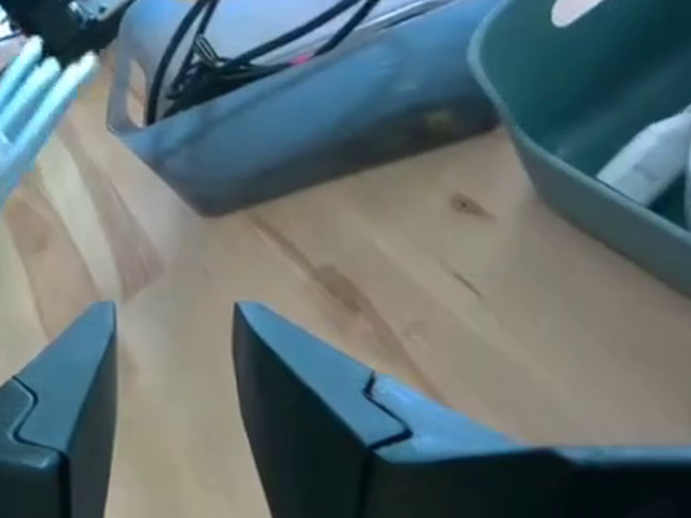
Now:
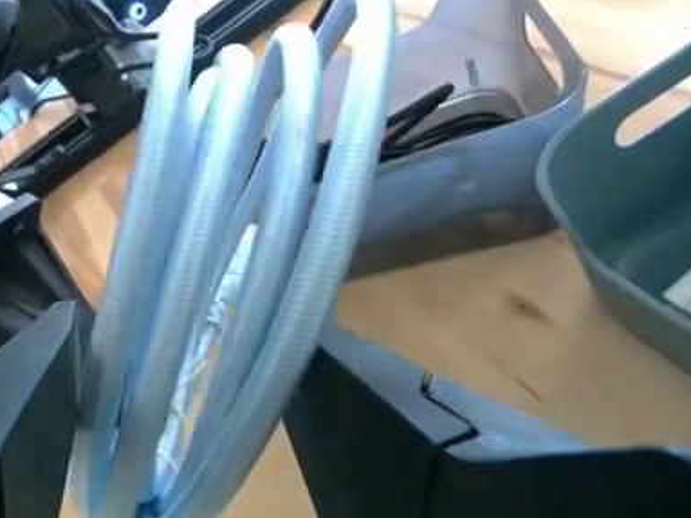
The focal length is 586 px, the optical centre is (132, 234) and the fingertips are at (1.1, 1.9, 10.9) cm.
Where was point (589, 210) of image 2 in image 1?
[526, 95]
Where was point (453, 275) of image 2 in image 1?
[396, 179]
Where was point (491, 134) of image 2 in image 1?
[426, 19]
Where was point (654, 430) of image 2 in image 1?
[593, 327]
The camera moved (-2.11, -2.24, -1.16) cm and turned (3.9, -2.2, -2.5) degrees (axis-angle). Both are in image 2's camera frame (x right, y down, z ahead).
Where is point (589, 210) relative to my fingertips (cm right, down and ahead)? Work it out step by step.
In image 1: (526, 95)
Lens distortion: small
Corrected for the turn = (526, 95) rotated by (-3.9, 2.2, 2.5) degrees = (559, 151)
Shift in y = 151 - 210 = -59 px
Pixels from centre = 151 - 234 = -83 px
Depth = (focal length × move down - pixels from centre × move ahead) / shift = (586 × (-2.24) - (-83) × (-1.16)) / (-59) = (-1312.64 - 96.28) / (-59) = -1408.92 / (-59) = 23.9 cm
Right of the camera ≈ 18.9 cm
Down from the camera ≈ -1.0 cm
From the fingertips = (right, down, depth) - fingertips = (18.9, -1.0, 23.9) - (1.1, 1.9, 10.9) = (17.8, -2.9, 13.0) cm
Is that point where the fingertips would close? no
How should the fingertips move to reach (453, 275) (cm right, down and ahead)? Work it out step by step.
In image 1: (396, 179)
Lens distortion: small
Corrected for the turn = (396, 179) rotated by (-3.9, 2.2, 2.5) degrees = (424, 231)
Shift in y = 231 - 275 = -44 px
Pixels from centre = 231 - 234 = -3 px
Depth = (focal length × move down - pixels from centre × move ahead) / shift = (586 × (-2.24) - (-3) × (-1.16)) / (-44) = (-1312.64 - 3.48) / (-44) = -1316.12 / (-44) = 29.9 cm
Right of the camera ≈ 16.6 cm
Down from the camera ≈ 2.1 cm
From the fingertips = (right, down, depth) - fingertips = (16.6, 2.1, 29.9) - (1.1, 1.9, 10.9) = (15.5, 0.2, 19.0) cm
Is that point where the fingertips would close? no
